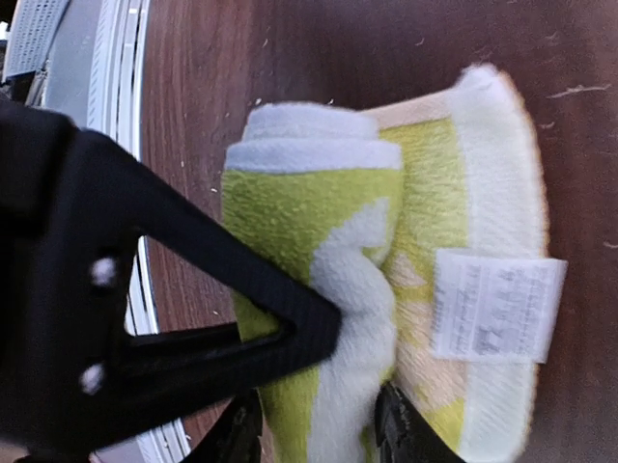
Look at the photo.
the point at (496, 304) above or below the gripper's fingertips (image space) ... above
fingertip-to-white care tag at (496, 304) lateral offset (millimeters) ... 51 right
